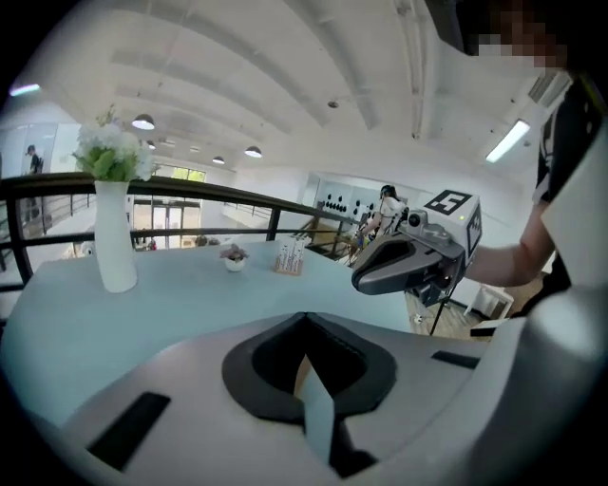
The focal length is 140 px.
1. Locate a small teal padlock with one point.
no small teal padlock in this image
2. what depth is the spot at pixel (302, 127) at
approx. 4.0 m
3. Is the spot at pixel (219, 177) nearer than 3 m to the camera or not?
no
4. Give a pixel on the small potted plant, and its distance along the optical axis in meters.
(234, 258), 0.4 m
